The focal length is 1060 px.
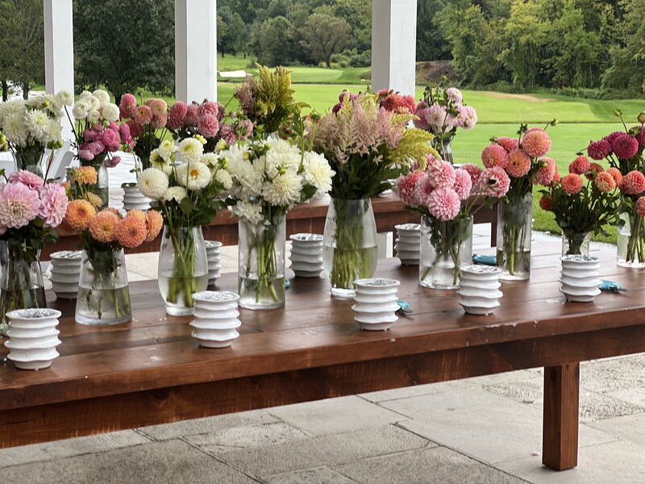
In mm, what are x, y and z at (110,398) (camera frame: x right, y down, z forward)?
(-393, 290, 1966)

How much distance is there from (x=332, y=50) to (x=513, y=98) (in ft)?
8.40

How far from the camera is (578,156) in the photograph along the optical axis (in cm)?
299

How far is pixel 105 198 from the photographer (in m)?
4.00

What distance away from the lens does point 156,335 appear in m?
2.23

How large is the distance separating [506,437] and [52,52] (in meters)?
5.77

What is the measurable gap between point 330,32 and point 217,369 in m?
12.5

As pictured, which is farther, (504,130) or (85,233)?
(504,130)

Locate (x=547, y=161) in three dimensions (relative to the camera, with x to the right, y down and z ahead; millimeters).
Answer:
(603, -215, 2846)

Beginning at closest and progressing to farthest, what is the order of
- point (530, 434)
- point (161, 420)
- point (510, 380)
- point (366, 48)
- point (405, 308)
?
point (161, 420)
point (405, 308)
point (530, 434)
point (510, 380)
point (366, 48)

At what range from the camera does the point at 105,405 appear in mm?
1963

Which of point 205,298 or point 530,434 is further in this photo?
point 530,434

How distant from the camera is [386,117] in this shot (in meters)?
2.49

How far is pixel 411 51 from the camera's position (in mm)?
4922

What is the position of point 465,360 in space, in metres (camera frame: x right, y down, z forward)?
(0.32, 0.26, 2.35)

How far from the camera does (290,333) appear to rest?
7.39ft

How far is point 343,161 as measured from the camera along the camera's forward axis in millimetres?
2535

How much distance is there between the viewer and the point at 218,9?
49.6 ft

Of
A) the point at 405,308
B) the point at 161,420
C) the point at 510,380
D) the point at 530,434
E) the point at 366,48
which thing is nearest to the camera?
the point at 161,420

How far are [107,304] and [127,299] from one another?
49 millimetres

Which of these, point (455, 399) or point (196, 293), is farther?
point (455, 399)

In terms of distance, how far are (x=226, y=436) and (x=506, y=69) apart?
33.4ft

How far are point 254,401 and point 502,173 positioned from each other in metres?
0.95
